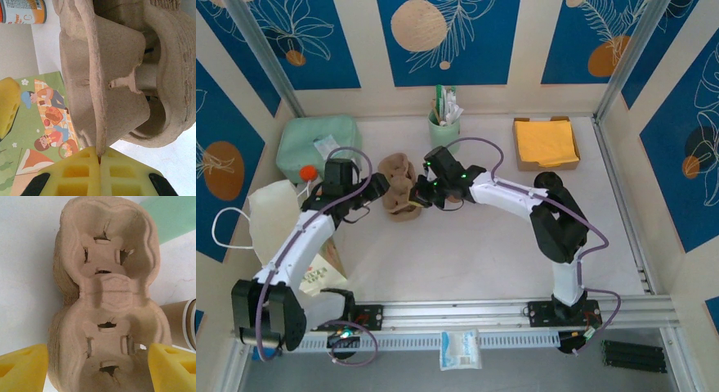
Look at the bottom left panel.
Query: how far forward along the gripper's axis is the takeout coffee at pixel (177,324) relative to the finger tips
I need it in inches. Return JSON.
Result: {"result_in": 5.5}
Query: Am I to the right of the takeout coffee at pixel (177,324), meaning I should slide left? Return JSON.
Result: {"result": false}
